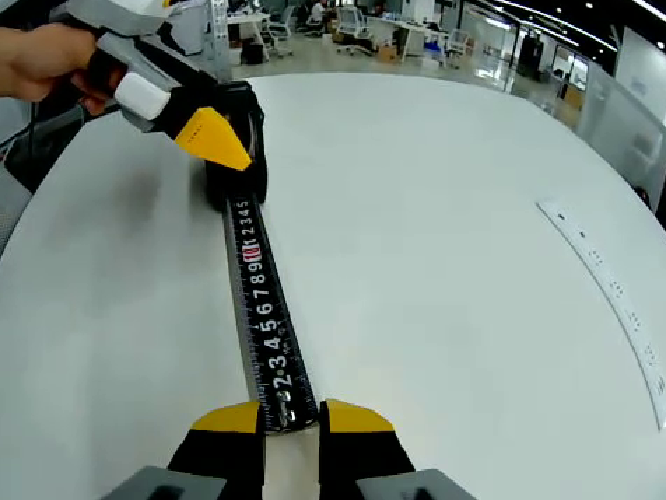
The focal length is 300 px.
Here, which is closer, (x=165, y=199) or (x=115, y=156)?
(x=165, y=199)

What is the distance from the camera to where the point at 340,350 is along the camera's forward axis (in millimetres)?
152

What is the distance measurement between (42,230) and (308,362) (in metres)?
0.283

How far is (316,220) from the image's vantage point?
21.7 cm

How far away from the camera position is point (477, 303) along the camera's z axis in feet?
0.594

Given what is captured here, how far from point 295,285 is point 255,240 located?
3.6cm

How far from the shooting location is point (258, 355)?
4.64 inches

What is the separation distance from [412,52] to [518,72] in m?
1.978

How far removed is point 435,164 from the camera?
0.960 ft

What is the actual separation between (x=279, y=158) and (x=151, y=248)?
14.5 centimetres

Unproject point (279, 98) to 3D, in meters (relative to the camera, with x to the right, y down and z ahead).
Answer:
(-0.074, -0.224, 0.392)

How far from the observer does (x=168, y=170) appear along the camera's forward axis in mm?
251

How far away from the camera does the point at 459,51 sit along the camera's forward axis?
374.1 centimetres

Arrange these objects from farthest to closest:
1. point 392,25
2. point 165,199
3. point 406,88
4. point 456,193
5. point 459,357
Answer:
point 392,25, point 406,88, point 456,193, point 165,199, point 459,357

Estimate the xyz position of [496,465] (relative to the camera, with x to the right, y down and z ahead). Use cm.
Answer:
(9.4, 11.4, 11.1)

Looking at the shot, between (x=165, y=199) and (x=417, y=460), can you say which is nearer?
(x=417, y=460)

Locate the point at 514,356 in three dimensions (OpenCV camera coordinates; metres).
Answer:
(0.118, 0.066, 0.156)

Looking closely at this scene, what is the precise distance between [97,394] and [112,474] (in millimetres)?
48

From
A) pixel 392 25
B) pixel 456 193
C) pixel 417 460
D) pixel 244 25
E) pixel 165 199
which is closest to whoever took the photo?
pixel 417 460

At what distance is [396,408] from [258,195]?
165 millimetres

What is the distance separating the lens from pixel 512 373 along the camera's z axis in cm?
14.8

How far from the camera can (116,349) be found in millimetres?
131

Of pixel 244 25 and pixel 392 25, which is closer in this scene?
pixel 244 25
